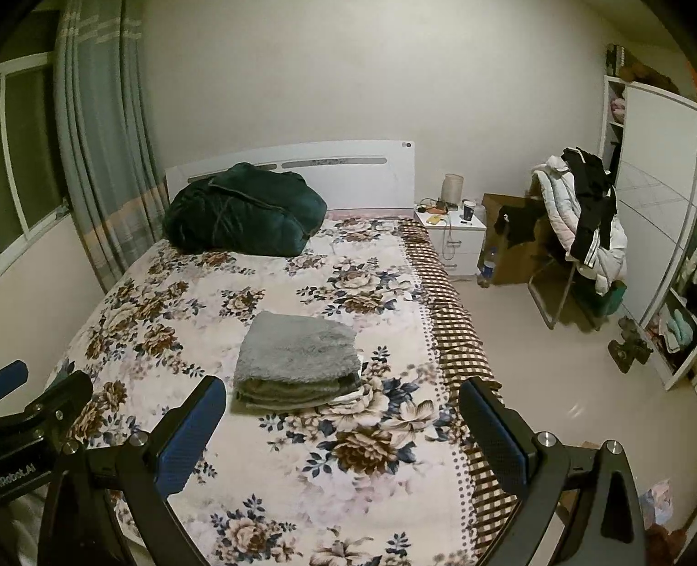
Would the spot at (166,341) be more than 2.3 m from the camera in this shot? Return a boolean.
false

The spot at (448,120) is how far from the camera? Use m. Tell me briefly.
Around 2.17 m.

Report the point-to-point distance between the spot at (532,126) and the spot at (448,120). Use m. Tell me briefly.
I get 0.98 m.

Depth reading at the spot at (395,104)? Use m. Tell me briefly.
2.10 m.

